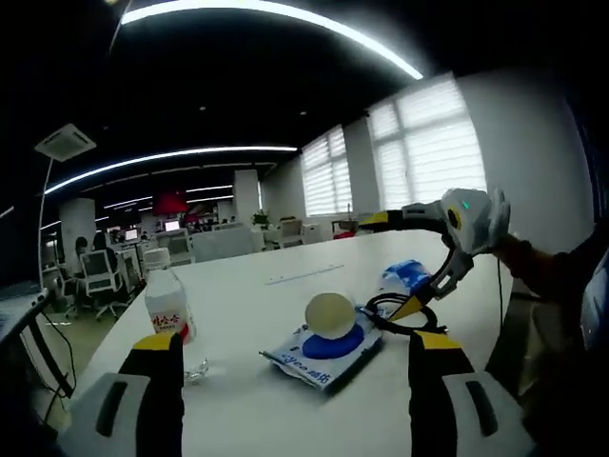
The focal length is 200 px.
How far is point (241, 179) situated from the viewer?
5605 mm

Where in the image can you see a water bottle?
(167, 308)

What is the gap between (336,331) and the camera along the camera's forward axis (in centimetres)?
26.7

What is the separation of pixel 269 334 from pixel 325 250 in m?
0.77

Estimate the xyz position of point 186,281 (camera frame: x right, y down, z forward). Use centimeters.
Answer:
(-45.0, 15.4, 69.9)

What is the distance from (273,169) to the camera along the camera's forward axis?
20.727ft

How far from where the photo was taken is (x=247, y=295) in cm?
52.6

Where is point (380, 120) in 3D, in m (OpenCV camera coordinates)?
(1.254, -1.905, 2.559)

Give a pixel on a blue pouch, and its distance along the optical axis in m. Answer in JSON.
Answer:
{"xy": [404, 277], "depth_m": 0.435}

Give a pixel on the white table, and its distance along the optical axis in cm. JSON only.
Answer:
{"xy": [238, 315], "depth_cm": 40.5}

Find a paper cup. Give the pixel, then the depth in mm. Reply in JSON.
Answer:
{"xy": [331, 315], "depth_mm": 270}

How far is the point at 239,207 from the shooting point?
5578mm

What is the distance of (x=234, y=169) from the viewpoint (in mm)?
5550

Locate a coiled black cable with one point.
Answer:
(404, 320)

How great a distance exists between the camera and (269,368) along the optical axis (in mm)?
235

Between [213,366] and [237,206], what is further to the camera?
[237,206]

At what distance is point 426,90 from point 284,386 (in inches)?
123.32

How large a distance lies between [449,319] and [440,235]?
1077mm

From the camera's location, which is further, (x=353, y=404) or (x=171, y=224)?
(x=171, y=224)

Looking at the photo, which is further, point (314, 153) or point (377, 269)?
point (314, 153)

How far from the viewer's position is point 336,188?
395.9 centimetres

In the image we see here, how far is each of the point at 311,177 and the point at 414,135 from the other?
286.1 cm
